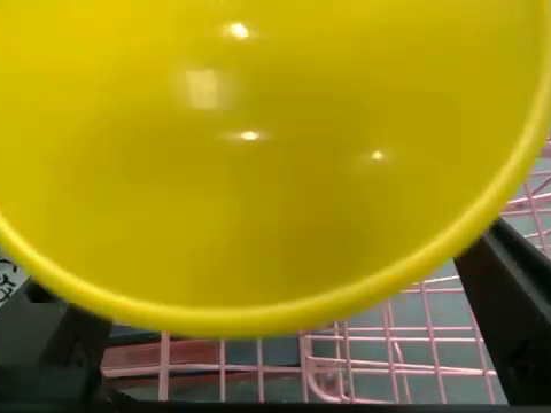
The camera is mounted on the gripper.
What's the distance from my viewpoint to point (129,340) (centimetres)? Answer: 36.0 cm
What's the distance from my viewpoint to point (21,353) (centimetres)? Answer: 6.3 cm
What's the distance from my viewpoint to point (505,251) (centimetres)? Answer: 9.1 cm
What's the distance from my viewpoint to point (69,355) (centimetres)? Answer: 7.3 cm
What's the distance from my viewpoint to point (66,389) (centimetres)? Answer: 5.9 cm
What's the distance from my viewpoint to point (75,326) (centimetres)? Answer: 7.5 cm
